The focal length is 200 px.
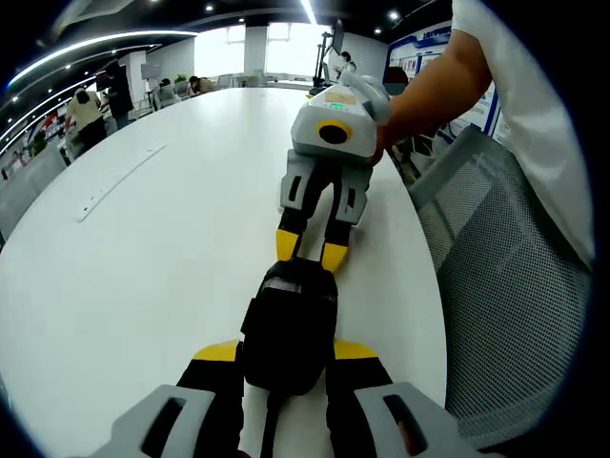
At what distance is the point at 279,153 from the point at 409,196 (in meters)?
0.278

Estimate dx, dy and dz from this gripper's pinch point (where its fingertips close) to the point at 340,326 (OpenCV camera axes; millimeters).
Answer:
(38, 18, 54)

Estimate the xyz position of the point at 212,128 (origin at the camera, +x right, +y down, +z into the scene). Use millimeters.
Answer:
(-244, -334, 489)

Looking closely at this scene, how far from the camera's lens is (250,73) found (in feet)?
10.292

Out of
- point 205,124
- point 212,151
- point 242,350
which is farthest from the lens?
point 205,124

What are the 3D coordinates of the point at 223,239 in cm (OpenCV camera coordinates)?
(-8.3, -0.4, 22.4)

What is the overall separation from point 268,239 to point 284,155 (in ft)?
0.750

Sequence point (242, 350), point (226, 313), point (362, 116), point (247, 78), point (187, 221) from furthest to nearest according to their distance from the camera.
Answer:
point (247, 78), point (187, 221), point (226, 313), point (362, 116), point (242, 350)

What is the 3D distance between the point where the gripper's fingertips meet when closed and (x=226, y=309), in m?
0.086

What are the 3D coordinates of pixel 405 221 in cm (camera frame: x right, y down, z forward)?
(17.1, -3.2, 27.8)

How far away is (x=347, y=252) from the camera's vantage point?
0.748 ft

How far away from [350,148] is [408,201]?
237mm

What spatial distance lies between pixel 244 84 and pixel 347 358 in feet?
15.893

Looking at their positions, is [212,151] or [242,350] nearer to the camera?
[242,350]

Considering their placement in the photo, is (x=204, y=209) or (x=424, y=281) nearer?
(x=424, y=281)

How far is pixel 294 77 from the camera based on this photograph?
12.083 ft

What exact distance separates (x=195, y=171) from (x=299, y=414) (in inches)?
14.98

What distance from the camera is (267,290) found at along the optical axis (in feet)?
0.311

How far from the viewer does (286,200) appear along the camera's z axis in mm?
192

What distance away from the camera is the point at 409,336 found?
0.535 feet

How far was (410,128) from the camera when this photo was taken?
8.84 inches

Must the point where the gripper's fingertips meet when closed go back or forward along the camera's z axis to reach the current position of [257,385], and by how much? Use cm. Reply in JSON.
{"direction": "back", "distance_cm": 2.1}

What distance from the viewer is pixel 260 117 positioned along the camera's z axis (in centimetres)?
57.4

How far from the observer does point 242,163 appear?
0.344 metres

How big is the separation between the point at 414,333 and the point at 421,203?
0.890 feet

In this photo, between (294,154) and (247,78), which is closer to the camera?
(294,154)

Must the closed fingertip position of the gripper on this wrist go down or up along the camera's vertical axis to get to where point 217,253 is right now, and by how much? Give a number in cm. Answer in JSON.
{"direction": "up", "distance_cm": 4.7}
